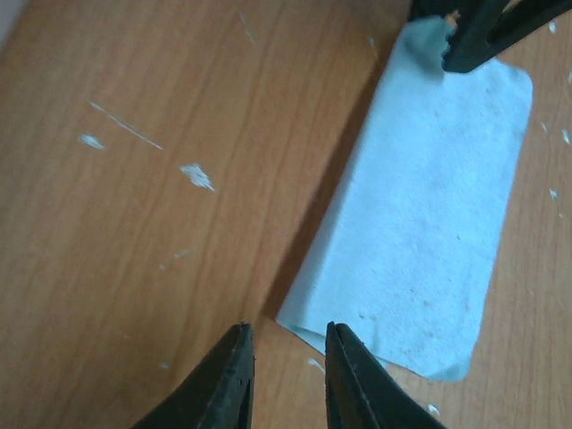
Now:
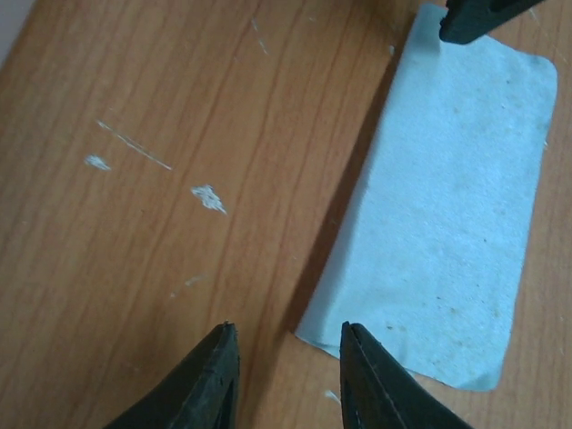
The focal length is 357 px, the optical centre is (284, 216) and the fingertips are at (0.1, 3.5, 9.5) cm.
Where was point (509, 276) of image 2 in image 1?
[480, 273]
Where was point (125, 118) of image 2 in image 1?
[118, 100]
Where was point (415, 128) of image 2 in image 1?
[398, 127]
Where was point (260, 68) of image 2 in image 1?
[246, 56]
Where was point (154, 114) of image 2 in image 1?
[145, 96]
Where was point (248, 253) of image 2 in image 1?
[235, 227]
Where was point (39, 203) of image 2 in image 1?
[34, 178]
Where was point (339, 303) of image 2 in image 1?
[319, 289]
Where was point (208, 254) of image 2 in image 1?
[197, 227]
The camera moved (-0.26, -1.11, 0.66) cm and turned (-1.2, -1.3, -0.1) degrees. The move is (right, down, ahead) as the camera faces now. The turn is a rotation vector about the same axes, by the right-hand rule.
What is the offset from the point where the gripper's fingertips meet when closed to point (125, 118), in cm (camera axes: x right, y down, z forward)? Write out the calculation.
In image 1: (118, 100)
Lens distortion: small
Corrected for the turn = (118, 100) rotated by (1.2, 1.3, 0.1) degrees = (127, 93)
Shift in y = 93 - 118 = -25 px
Pixels from centre = 93 - 216 = -123 px
Depth = (focal length × move down - pixels from centre × move ahead) / shift = (357 × (-1.11) - (-123) × 0.66) / (-25) = (-396.27 - (-81.18)) / (-25) = -315.09 / (-25) = 12.6 cm
Right of the camera = (x - centre x) × depth / focal length = (125 - 284) × 12.6 / 357 = -5.6 cm
Down from the camera = (y - centre y) × depth / focal length = (118 - 216) × 12.6 / 357 = -3.5 cm
Offset = (right, down, depth) - fingertips = (-5.6, -3.5, 12.6) - (0.1, 3.5, 9.5) = (-5.7, -7.0, 3.1) cm
Between the fingers? no
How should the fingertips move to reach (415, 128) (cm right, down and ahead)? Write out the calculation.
In image 1: (398, 127)
Lens distortion: small
Corrected for the turn = (398, 127) rotated by (1.2, 1.3, 0.1) degrees = (408, 119)
Shift in y = 119 - 128 = -9 px, too small to triangulate
Depth ≈ 13.8 cm
Right of the camera = (x - centre x) × depth / focal length = (415 - 284) × 13.8 / 357 = 5.1 cm
Down from the camera = (y - centre y) × depth / focal length = (128 - 216) × 13.8 / 357 = -3.4 cm
Offset = (right, down, depth) - fingertips = (5.1, -3.4, 13.8) - (0.1, 3.5, 9.5) = (5.0, -6.9, 4.3) cm
Between the fingers? no
